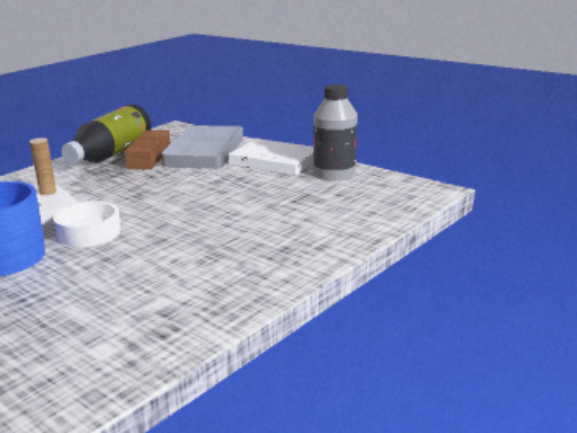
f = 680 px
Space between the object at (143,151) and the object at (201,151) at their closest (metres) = 0.010 meters
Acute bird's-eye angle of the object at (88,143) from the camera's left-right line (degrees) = 67°
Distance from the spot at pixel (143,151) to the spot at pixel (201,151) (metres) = 0.105 meters
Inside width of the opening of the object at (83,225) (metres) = 0.066 meters
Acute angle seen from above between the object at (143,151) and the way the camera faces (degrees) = 7°
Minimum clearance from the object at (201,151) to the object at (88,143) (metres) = 0.053 meters
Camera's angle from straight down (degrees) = 66°
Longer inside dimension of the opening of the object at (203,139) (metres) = 0.142 meters
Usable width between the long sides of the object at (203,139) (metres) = 0.087 meters
